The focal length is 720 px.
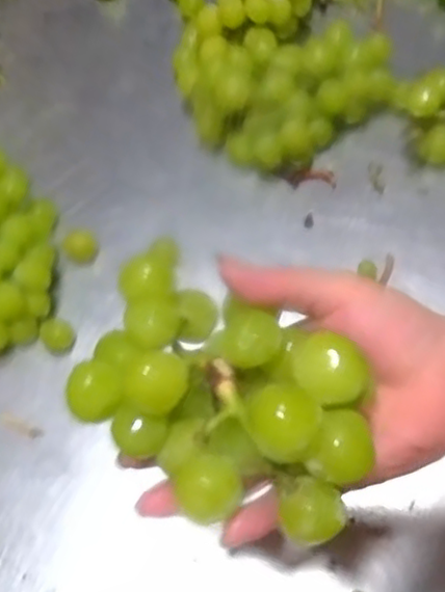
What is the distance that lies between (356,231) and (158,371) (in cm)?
32.8

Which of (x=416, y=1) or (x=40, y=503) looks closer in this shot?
(x=40, y=503)

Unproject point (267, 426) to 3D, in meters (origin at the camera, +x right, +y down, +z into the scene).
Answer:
(0.017, 0.048, 0.259)

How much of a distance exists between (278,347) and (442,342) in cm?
6.9

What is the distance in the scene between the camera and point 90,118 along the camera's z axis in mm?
636

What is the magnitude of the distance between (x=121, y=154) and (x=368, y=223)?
220 mm

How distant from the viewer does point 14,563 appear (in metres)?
0.466

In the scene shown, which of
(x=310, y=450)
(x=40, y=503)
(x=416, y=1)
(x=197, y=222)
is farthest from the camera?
(x=416, y=1)

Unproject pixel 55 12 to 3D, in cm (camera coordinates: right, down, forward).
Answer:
(-14.9, -25.3, 66.1)

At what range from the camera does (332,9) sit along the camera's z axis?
0.642 metres

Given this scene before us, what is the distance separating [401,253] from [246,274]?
0.928ft

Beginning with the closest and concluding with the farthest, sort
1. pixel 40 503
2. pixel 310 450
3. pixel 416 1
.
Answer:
pixel 310 450 < pixel 40 503 < pixel 416 1

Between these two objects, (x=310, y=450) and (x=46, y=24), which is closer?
(x=310, y=450)

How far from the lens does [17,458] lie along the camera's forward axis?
0.502m

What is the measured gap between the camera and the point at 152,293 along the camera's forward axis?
296 millimetres

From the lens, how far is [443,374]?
287 mm

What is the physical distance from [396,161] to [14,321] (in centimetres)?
32.0

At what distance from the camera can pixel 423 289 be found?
1.718 feet

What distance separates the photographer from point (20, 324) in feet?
1.679

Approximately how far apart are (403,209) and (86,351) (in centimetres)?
26.4

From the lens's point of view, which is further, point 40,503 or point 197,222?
point 197,222

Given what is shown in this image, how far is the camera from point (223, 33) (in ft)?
1.964

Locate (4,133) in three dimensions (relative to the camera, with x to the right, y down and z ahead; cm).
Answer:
(-18.7, -14.0, 63.1)
